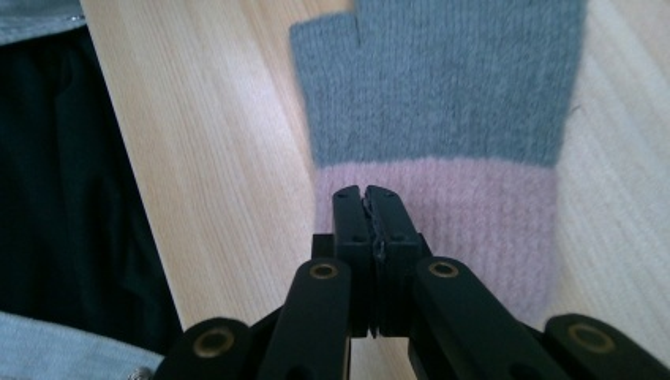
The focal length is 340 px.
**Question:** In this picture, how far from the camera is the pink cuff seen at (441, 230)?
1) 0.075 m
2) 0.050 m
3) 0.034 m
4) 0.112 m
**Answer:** 4

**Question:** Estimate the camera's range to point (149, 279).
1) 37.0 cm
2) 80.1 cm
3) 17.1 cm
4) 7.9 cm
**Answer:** 3

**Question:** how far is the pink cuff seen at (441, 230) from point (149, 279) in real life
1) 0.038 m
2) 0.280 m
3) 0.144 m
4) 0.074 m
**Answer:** 3

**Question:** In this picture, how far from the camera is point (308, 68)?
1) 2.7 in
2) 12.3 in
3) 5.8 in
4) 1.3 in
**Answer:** 3

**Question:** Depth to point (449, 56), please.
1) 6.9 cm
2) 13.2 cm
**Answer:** 2

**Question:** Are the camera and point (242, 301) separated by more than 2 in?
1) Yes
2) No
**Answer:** 1

